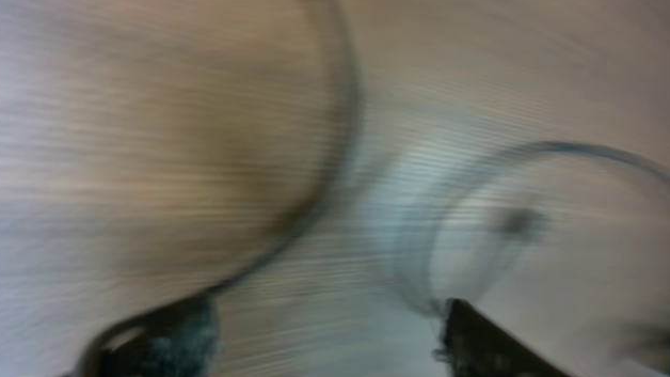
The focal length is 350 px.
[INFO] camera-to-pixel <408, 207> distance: 0.169 m
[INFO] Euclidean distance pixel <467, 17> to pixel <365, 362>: 0.177 m
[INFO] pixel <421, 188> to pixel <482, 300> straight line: 0.095 m
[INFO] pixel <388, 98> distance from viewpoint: 0.151 m
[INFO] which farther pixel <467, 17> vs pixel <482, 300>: pixel <482, 300>
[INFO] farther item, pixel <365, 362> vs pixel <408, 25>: pixel <365, 362>
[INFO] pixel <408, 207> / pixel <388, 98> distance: 0.053 m
